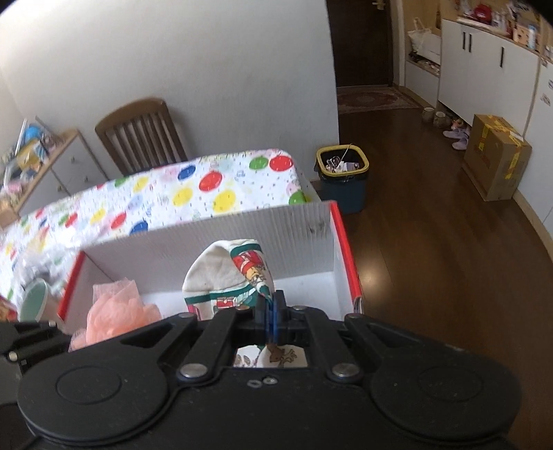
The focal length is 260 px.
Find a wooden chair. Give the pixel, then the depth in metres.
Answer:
(142, 135), 1.076 metres

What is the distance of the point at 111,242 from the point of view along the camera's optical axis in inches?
9.30

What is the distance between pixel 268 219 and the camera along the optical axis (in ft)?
0.736

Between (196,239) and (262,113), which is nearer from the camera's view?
(196,239)

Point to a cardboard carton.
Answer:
[498, 166]

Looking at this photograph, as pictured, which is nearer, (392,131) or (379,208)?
(379,208)

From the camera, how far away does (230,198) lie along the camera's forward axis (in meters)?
0.401

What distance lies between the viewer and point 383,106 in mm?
2044

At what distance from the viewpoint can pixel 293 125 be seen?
1155 millimetres

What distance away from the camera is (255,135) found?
1.180 m

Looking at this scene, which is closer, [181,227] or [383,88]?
[181,227]

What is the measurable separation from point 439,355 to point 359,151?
1.258m

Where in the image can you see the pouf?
(114,312)

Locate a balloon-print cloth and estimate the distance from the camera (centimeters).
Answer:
[194, 187], 43.9 centimeters

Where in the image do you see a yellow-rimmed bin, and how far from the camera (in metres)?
(342,177), 1.115 metres

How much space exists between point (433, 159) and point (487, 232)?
677 millimetres

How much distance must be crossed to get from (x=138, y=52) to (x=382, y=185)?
1.452 m

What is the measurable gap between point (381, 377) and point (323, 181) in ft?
3.873

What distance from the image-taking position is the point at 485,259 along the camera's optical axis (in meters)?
0.964

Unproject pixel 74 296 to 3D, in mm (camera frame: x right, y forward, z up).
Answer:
(-211, 211, -65)

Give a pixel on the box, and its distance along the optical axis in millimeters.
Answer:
(342,228), 197 millimeters

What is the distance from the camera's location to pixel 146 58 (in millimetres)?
811

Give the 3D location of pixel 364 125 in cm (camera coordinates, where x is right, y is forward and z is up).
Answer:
(75.6, 186.0, 89.8)
